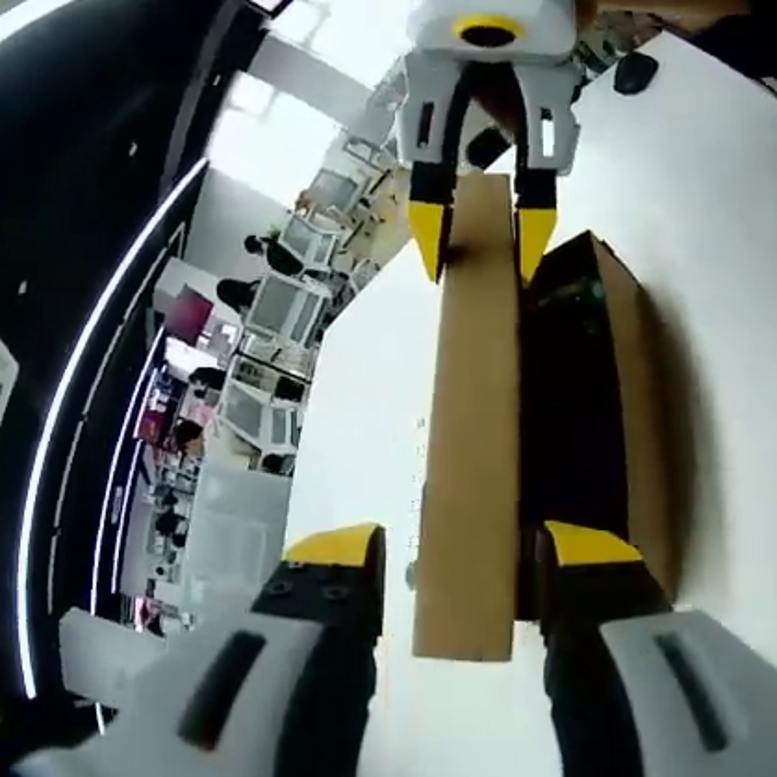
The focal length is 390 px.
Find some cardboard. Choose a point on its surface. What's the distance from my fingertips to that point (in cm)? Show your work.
Where the fingertips would meet: at (440, 506), depth ≈ 12.4 cm
Cardboard: at (468, 555), depth ≈ 15.0 cm
Ahead = object depth − fingertip depth = 15.0 − 12.4 = 2.6 cm
Right of the fingertips ≈ 1.1 cm
Down from the fingertips ≈ 3.4 cm
Straight-line distance = √(ahead² + right² + down²) = √(2.6² + 1.1² + 3.4²) = 4.4 cm
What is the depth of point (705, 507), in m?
0.22
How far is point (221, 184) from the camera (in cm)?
413.3
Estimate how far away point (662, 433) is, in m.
0.27
